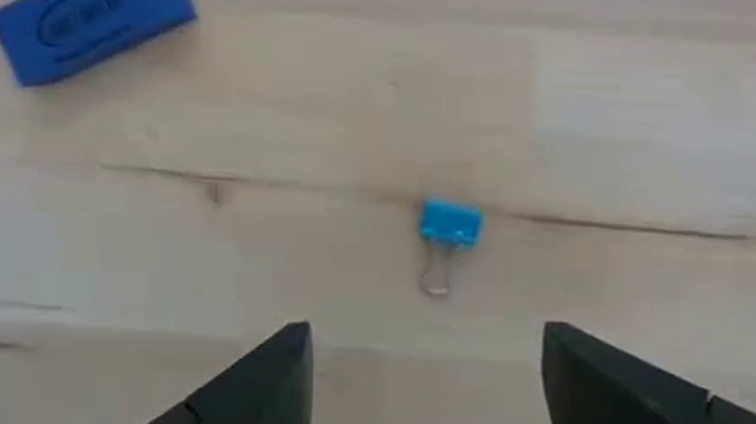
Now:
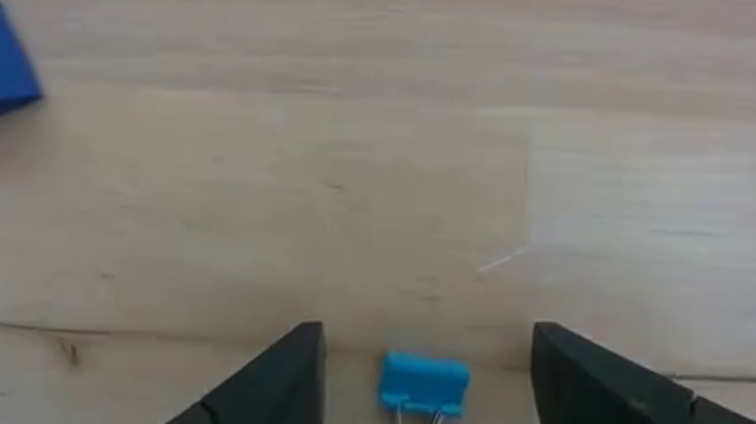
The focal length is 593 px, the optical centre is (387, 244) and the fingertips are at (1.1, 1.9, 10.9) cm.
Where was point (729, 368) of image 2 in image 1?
[678, 225]
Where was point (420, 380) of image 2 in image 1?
[448, 218]
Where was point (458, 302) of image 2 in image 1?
[479, 168]
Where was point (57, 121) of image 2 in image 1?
[208, 33]
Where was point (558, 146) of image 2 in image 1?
[553, 57]
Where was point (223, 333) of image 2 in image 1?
[317, 184]
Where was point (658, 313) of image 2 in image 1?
[626, 183]
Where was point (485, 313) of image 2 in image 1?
[498, 176]
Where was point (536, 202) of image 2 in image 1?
[538, 99]
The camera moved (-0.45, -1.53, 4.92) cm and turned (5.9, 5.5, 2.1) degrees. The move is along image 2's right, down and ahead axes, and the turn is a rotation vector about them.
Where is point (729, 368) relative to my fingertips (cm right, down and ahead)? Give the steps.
In image 1: (678, 225)
Lens distortion: small
Without the rotation = (678, 225) rotated by (-5.9, -5.5, -2.1) degrees = (611, 276)
Disparity in x = 611 - 729 = -118 px
Pixels from centre = 611 - 387 = 224 px
Depth = (focal length · move right - pixels from centre · move ahead) / disparity = (593 · (-0.45) - 224 · 4.92) / (-118) = (-266.85 - 1102.08) / (-118) = -1368.93 / (-118) = 11.6 cm
Right of the camera = (x - centre x) · depth / focal length = (729 - 387) · 11.6 / 593 = 6.7 cm
Down from the camera = (y - centre y) · depth / focal length = (368 - 244) · 11.6 / 593 = 2.4 cm
From the fingertips = (right, down, depth) - fingertips = (6.7, 2.4, 11.6) - (1.1, 1.9, 10.9) = (5.6, 0.5, 0.7) cm
If I closed now, would that point be between the fingertips? no
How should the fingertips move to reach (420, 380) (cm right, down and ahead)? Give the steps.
In image 1: (448, 218)
Lens distortion: small
Without the rotation = (448, 218) rotated by (-5.9, -5.5, -2.1) degrees = (391, 278)
Disparity in y = 278 - 380 = -102 px
Pixels from centre = 278 - 244 = 34 px
Depth = (focal length · move down - pixels from centre · move ahead) / disparity = (593 · (-1.53) - 34 · 4.92) / (-102) = (-907.29 - 167.28) / (-102) = -1074.57 / (-102) = 10.5 cm
Right of the camera = (x - centre x) · depth / focal length = (420 - 387) · 10.5 / 593 = 0.6 cm
Down from the camera = (y - centre y) · depth / focal length = (380 - 244) · 10.5 / 593 = 2.4 cm
From the fingertips = (right, down, depth) - fingertips = (0.6, 2.4, 10.5) - (1.1, 1.9, 10.9) = (-0.5, 0.5, -0.4) cm
If I closed now, would that point be between the fingertips? yes
